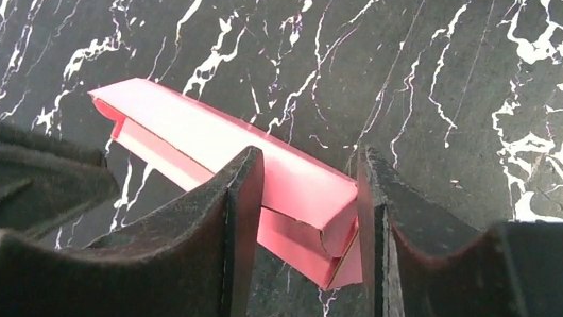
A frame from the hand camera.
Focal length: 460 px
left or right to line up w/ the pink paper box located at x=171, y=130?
Left
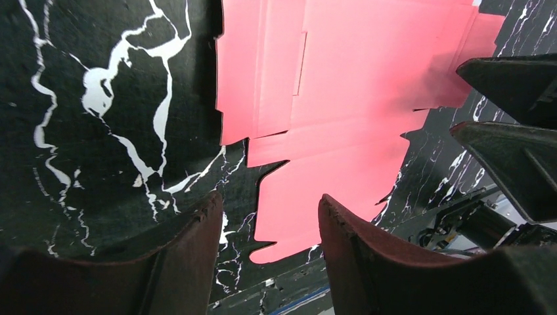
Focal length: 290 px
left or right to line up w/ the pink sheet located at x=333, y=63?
Right
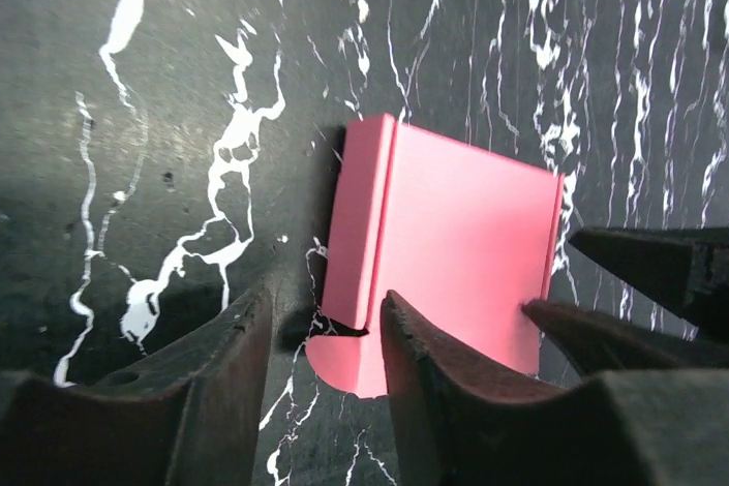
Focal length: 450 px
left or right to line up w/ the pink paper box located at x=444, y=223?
Right
